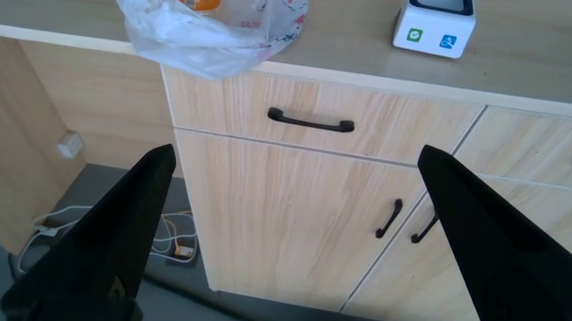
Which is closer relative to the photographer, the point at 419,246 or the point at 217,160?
the point at 217,160

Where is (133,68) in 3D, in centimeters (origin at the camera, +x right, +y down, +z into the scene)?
(-49.4, -29.7, 102.4)

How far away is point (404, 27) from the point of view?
17.46 inches

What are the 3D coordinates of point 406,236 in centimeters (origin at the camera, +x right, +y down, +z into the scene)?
(24.3, 15.5, 65.8)

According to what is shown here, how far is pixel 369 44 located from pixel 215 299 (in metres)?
0.998

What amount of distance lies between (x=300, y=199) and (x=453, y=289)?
1.613 feet

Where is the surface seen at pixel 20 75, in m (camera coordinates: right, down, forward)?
(-0.876, -0.282, 1.026)

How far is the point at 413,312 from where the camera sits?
94.5cm

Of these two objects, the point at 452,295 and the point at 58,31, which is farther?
the point at 452,295

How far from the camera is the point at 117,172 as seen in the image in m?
1.396

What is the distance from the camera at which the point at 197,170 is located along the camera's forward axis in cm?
60.4

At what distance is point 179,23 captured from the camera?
0.349 m

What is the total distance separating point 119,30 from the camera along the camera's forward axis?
450 millimetres

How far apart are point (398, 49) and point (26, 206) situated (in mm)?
1351

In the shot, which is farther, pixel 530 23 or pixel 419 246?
pixel 419 246

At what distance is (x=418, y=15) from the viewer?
1.401ft

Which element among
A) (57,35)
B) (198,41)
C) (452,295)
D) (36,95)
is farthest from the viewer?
(36,95)

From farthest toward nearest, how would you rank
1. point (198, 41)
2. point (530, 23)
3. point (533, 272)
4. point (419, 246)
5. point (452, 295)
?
1. point (452, 295)
2. point (419, 246)
3. point (530, 23)
4. point (198, 41)
5. point (533, 272)

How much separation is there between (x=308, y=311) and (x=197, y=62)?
0.988 metres

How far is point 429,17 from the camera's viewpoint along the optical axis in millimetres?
423

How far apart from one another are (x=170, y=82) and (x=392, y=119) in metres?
0.324

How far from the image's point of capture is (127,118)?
46.84 inches

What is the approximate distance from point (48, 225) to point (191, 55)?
4.106 ft
